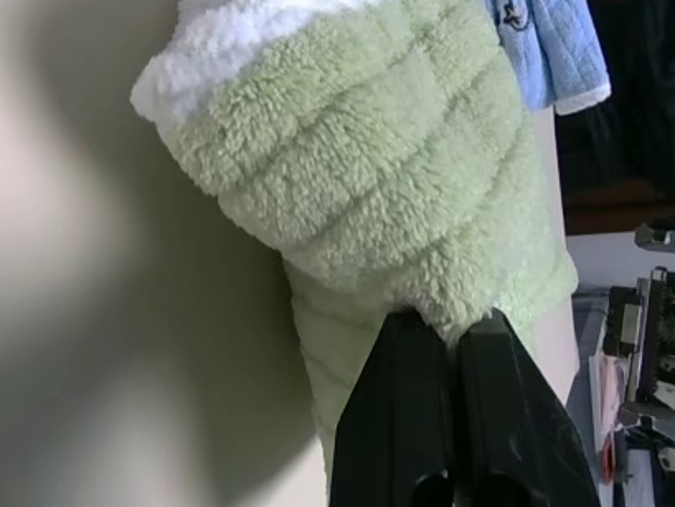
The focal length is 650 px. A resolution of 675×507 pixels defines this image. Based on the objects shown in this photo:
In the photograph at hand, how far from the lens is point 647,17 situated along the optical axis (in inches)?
35.73

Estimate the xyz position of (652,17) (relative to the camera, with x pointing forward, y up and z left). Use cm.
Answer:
(90.4, 34.0, -45.4)

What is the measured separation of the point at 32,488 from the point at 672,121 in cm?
99.8

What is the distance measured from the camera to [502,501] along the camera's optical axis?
0.078 meters

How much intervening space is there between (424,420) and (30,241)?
0.216 ft

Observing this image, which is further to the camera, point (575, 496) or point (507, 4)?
point (507, 4)

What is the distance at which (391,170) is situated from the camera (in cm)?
10.3

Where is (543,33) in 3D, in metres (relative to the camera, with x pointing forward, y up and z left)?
(0.403, 0.139, -0.131)

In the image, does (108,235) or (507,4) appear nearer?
(108,235)

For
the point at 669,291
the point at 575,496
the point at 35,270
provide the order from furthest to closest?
1. the point at 669,291
2. the point at 35,270
3. the point at 575,496

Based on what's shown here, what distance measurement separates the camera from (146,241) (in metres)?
0.126

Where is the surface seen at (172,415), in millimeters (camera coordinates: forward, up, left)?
(129, -32, 32)

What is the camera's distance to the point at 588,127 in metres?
0.994

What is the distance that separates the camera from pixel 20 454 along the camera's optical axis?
0.100m

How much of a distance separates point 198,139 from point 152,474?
0.066 m

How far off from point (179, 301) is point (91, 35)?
5.2cm

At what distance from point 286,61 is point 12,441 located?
0.225 feet

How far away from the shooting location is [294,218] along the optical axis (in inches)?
3.99

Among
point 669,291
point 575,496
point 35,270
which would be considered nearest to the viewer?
point 575,496

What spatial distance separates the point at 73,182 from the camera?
11.1cm

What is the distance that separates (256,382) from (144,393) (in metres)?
0.038

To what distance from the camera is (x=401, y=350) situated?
0.324 feet
